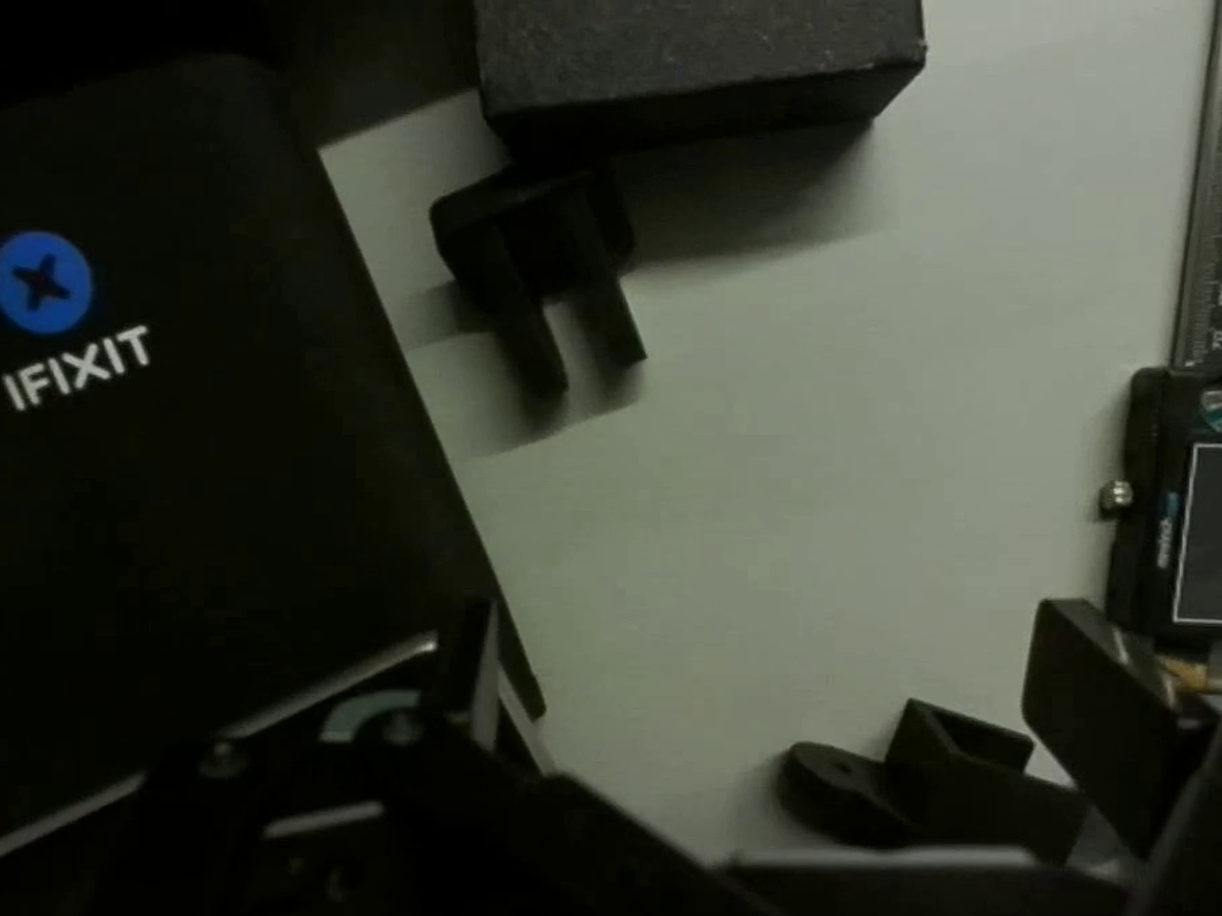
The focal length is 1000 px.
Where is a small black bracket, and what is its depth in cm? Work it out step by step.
Location: (534, 233)
Endpoints: (478, 302), (633, 242)
Apparent size = √((633 - 478)² + (302 - 242)²) = 166 px
Real size ≈ 3.8 cm
Distance from the camera = focal length × real size / apparent size = 1000 × 3.8 / 166 = 22.9 cm
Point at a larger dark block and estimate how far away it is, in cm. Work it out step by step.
Location: (612, 72)
Endpoints: (481, 79), (911, 79)
Apparent size = 911 - 481 = 430 px
Real size ≈ 8.2 cm
Distance from the camera = focal length × real size / apparent size = 1000 × 8.2 / 430 = 19.1 cm
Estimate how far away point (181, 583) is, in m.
0.23
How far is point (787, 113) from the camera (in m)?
0.21
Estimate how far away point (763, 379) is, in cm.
24.0
